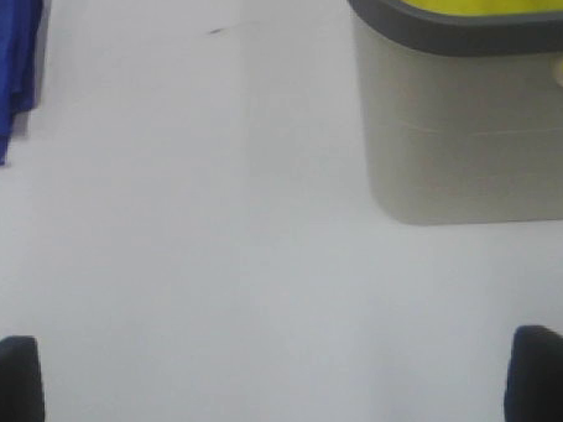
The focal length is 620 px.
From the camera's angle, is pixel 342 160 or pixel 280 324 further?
pixel 342 160

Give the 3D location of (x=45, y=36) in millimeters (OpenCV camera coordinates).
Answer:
(-199, -147, 523)

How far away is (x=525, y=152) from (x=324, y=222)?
0.492 feet

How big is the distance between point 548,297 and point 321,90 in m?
0.217

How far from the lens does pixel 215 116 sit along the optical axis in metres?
0.475

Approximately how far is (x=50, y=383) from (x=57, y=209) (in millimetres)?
124

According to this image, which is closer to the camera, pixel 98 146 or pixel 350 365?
pixel 350 365

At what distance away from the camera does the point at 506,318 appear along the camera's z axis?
0.392 metres

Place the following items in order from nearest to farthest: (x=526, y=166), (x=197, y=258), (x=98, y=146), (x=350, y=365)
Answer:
1. (x=526, y=166)
2. (x=350, y=365)
3. (x=197, y=258)
4. (x=98, y=146)

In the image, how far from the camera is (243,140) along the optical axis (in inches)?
18.25

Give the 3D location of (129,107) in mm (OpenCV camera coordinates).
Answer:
(-120, -82, 485)

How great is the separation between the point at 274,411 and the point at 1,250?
0.739 ft

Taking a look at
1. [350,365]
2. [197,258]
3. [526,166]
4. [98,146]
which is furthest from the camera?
[98,146]

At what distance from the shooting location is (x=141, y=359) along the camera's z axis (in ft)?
1.312

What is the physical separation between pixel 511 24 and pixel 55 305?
1.092 ft

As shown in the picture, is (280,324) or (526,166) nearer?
(526,166)

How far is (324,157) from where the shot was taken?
452 mm

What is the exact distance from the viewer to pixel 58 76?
0.504 m

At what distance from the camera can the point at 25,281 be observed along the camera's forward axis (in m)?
0.429

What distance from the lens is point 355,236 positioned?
423 millimetres

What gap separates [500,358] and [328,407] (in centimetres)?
10.9

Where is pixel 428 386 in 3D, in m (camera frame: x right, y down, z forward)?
(0.089, 0.107, 0.378)

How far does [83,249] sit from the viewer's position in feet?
1.430
